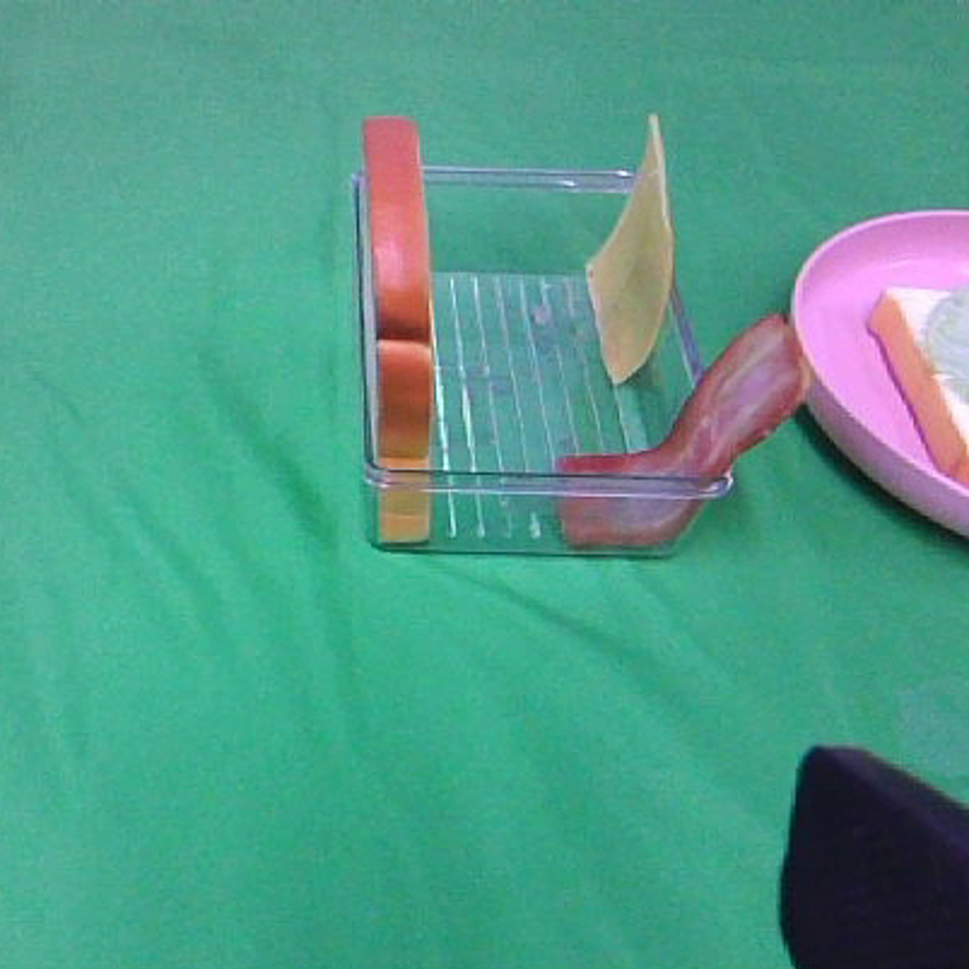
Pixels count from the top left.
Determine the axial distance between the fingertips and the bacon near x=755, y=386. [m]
0.302 m
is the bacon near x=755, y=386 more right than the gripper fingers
yes
